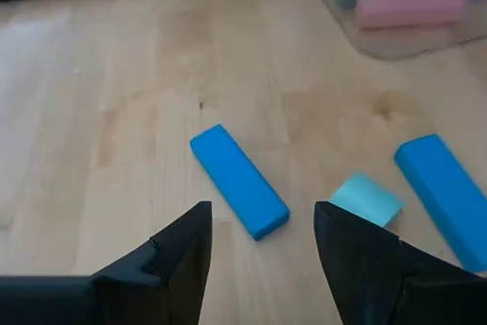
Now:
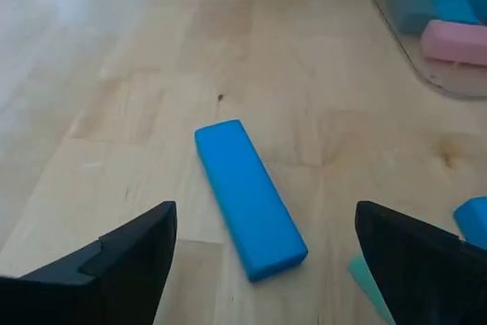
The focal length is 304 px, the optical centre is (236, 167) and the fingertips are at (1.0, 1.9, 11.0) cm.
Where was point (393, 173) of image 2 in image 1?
[345, 136]
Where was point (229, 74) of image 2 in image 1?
[202, 82]
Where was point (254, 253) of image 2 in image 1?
[252, 220]
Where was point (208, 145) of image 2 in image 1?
[202, 151]
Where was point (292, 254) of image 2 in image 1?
[280, 215]
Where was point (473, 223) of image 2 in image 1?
[406, 163]
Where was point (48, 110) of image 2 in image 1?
[69, 150]
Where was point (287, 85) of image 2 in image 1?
[252, 80]
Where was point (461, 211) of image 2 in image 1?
[398, 154]
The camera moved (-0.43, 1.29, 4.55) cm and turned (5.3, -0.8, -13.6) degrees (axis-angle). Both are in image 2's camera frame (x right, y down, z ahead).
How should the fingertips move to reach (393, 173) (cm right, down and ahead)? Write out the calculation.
In image 1: (345, 136)
Lens distortion: small
Corrected for the turn = (345, 136) rotated by (-5.3, 0.8, 13.6) degrees = (351, 191)
Disparity in x = 351 - 393 = -42 px
Pixels from centre = 351 - 236 = 115 px
Depth = (focal length * move right - pixels from centre * move ahead) / disparity = (304 * (-0.43) - 115 * 4.55) / (-42) = (-130.72 - 523.25) / (-42) = -653.97 / (-42) = 15.6 cm
Right of the camera = (x - centre x) * depth / focal length = (393 - 236) * 15.6 / 304 = 8.1 cm
Down from the camera = (y - centre y) * depth / focal length = (173 - 167) * 15.6 / 304 = 0.3 cm
Offset = (right, down, depth) - fingertips = (8.1, 0.3, 15.6) - (1.0, 1.9, 11.0) = (7.1, -1.6, 4.6) cm
Between the fingers? no
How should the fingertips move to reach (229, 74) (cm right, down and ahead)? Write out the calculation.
In image 1: (202, 82)
Lens distortion: small
Corrected for the turn = (202, 82) rotated by (-5.3, 0.8, 13.6) degrees = (224, 107)
Disparity in y = 107 - 74 = 33 px
Pixels from centre = 107 - 167 = -60 px
Depth = (focal length * move down - pixels from centre * move ahead) / disparity = (304 * 1.29 - (-60) * 4.55) / 33 = (392.16 - (-273)) / 33 = 665.16 / 33 = 20.2 cm
Right of the camera = (x - centre x) * depth / focal length = (229 - 236) * 20.2 / 304 = -0.5 cm
Down from the camera = (y - centre y) * depth / focal length = (74 - 167) * 20.2 / 304 = -6.2 cm
Offset = (right, down, depth) - fingertips = (-0.5, -6.2, 20.2) - (1.0, 1.9, 11.0) = (-1.5, -8.1, 9.2) cm
Between the fingers? no
